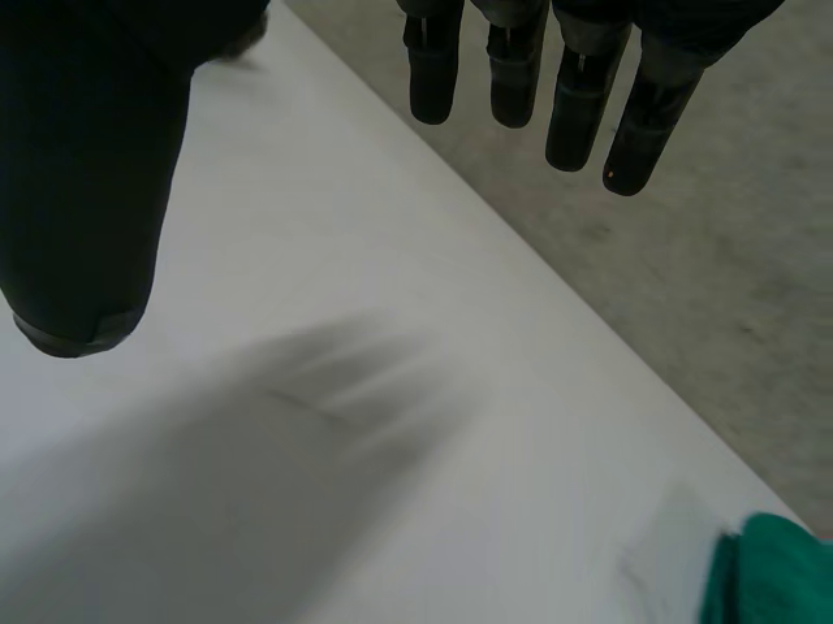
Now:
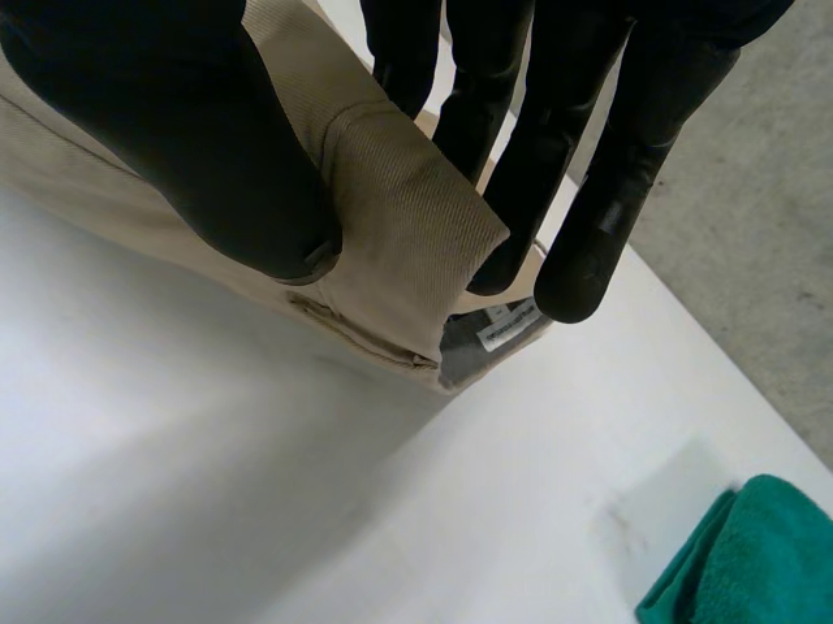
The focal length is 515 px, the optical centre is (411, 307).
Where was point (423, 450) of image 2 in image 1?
[411, 506]
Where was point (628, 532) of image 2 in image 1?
[646, 592]
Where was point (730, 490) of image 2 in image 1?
[725, 535]
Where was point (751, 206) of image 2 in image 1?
[686, 246]
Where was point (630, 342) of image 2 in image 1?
[597, 382]
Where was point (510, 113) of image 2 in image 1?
[445, 166]
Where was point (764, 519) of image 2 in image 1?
[779, 561]
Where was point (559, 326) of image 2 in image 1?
[529, 364]
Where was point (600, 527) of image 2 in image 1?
[618, 589]
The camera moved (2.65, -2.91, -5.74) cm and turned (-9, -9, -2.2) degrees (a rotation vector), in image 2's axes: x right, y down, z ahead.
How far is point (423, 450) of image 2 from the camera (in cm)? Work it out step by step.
Same point in image 1: (411, 506)
Lens distortion: small
With the camera's turn undone = (411, 506) rotated by (9, 9, 2.2) degrees = (485, 421)
Shift in x = 485 − 423 = 62 px
Pixels from centre = 485 − 411 = 74 px
Depth = (focal length × move right − pixels from centre × move ahead) / shift = (515 × 2.65 − 74 × (-5.74)) / 62 = (1364.75 − (-424.76)) / 62 = 1789.51 / 62 = 28.9 cm
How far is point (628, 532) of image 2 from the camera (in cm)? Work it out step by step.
Same point in image 1: (646, 592)
Lens distortion: small
With the camera's turn undone = (646, 592) rotated by (9, 9, 2.2) degrees = (719, 523)
Shift in x = 719 − 628 = 91 px
Pixels from centre = 719 − 411 = 308 px
Depth = (focal length × move right − pixels from centre × move ahead) / shift = (515 × 2.65 − 308 × (-5.74)) / 91 = (1364.75 − (-1767.92)) / 91 = 3132.67 / 91 = 34.4 cm
